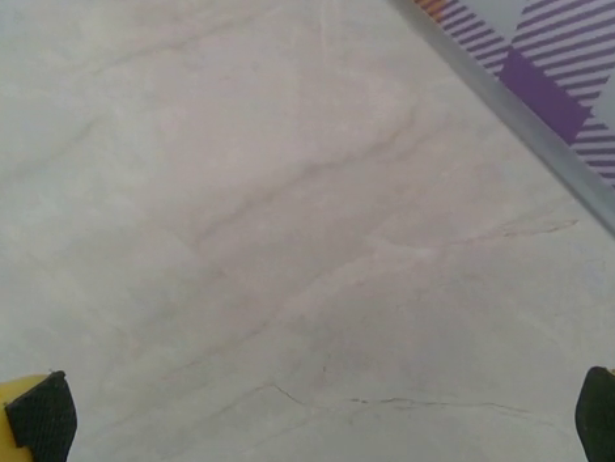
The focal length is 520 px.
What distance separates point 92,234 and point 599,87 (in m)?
0.336

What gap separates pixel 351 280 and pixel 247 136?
0.121 meters

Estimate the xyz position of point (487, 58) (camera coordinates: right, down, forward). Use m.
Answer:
(0.154, -0.148, 0.429)

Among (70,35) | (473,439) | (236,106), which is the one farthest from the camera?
(70,35)

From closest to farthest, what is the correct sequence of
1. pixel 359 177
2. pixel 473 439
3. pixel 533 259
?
pixel 473 439 < pixel 533 259 < pixel 359 177

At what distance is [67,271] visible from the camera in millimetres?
272

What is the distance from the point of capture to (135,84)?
14.05 inches

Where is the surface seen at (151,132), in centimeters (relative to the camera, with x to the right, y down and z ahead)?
(-10.0, -6.3, 32.9)

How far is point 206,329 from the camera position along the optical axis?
253 mm

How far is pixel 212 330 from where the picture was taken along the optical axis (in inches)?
9.93

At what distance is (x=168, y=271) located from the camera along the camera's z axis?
0.891 feet

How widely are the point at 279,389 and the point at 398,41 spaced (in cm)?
27.1

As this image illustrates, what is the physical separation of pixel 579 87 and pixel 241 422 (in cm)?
31.4

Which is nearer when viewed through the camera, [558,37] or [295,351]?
[295,351]

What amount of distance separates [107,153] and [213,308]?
13.1 cm

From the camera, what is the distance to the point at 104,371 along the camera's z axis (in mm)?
242

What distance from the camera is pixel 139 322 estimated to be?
25.5 centimetres

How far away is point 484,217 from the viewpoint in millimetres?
287

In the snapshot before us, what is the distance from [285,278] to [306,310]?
2.1cm

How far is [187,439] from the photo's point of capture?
224mm

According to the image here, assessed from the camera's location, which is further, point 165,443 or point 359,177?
point 359,177

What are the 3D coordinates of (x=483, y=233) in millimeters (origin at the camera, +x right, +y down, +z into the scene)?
(97, 1, 280)

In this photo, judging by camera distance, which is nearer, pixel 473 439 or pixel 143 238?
pixel 473 439
